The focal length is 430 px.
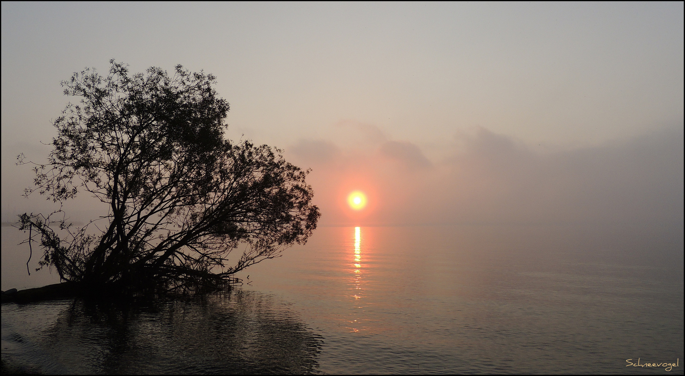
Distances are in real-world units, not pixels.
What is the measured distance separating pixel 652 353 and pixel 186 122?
32.1 m

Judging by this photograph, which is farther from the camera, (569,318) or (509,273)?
(509,273)

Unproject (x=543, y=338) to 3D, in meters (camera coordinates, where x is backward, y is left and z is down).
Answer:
(-25.78, -12.13, 9.05)

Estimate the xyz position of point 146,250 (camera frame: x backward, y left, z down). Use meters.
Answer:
(-32.19, 14.75, 4.67)

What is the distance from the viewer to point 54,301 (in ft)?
104

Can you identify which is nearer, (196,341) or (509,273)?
(196,341)

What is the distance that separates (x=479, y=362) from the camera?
20.8 m

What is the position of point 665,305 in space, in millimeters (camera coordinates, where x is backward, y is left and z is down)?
(-37438, -28274, 10277)

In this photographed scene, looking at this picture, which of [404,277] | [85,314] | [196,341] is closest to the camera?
[196,341]

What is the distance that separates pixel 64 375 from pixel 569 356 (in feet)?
76.7

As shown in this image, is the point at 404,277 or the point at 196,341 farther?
the point at 404,277

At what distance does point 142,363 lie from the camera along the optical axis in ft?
59.4

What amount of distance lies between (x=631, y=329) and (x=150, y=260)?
35521 mm

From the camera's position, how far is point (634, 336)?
87.4 feet

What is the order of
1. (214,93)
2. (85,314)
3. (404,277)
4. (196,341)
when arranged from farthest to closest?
(404,277) > (214,93) > (85,314) > (196,341)

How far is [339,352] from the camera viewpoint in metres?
21.6

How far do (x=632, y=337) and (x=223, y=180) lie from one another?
98.0 feet

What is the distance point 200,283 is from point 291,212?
9.26m

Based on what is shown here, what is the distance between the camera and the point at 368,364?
19875 millimetres

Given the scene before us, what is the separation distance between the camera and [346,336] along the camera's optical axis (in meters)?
24.9

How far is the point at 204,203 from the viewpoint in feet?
109

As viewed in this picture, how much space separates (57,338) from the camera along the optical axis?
2148 cm

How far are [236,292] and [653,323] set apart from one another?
32853mm
